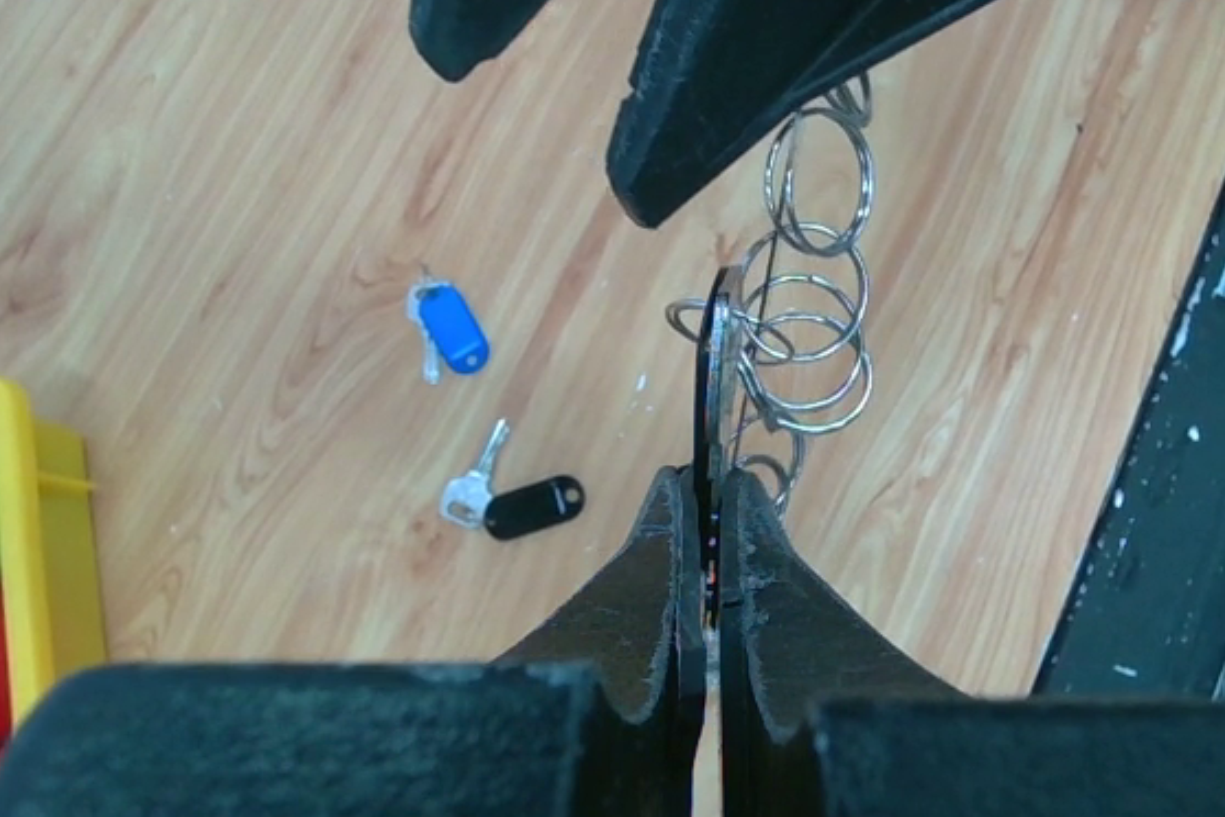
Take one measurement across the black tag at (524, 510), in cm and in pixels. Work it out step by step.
Real span ≈ 4.7 cm
Edges: (483, 524), (581, 493)
Apparent span = √((581 − 483)² + (524 − 493)²) = 103 px
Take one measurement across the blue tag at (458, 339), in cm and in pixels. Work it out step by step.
Real span ≈ 4.9 cm
Edges: (429, 288), (476, 370)
Apparent span = √((476 − 429)² + (370 − 288)²) = 95 px
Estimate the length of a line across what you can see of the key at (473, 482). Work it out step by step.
Real span ≈ 5.1 cm
Edges: (457, 524), (496, 422)
Apparent span = √((496 − 457)² + (524 − 422)²) = 109 px
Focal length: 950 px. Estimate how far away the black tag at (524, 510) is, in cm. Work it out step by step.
Distance = focal length × real span / apparent span = 950 × 4.7 / 103 = 43.3 cm
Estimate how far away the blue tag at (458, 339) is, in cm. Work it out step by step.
Distance = focal length × real span / apparent span = 950 × 4.9 / 95 = 49.0 cm
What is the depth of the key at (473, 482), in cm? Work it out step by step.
Distance = focal length × real span / apparent span = 950 × 5.1 / 109 = 44.4 cm
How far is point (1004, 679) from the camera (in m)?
0.397
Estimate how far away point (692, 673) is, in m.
0.079
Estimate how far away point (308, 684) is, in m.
0.035
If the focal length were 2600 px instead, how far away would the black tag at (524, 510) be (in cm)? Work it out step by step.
Distance = focal length × real span / apparent span = 2600 × 4.7 / 103 = 118.6 cm
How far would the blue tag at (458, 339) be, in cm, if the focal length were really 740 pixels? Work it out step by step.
Distance = focal length × real span / apparent span = 740 × 4.9 / 95 = 38.2 cm
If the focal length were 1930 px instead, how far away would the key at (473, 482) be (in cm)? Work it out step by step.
Distance = focal length × real span / apparent span = 1930 × 5.1 / 109 = 90.3 cm
